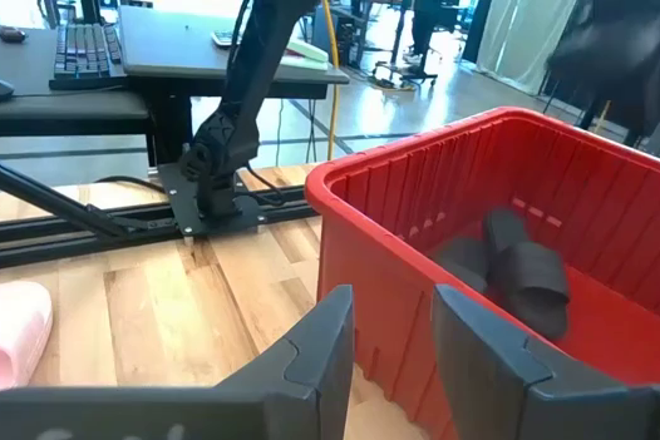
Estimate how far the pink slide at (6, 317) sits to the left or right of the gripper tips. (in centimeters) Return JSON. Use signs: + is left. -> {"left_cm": 33.9}
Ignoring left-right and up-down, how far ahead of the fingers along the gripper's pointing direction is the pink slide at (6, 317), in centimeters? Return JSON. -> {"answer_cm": 22.3}
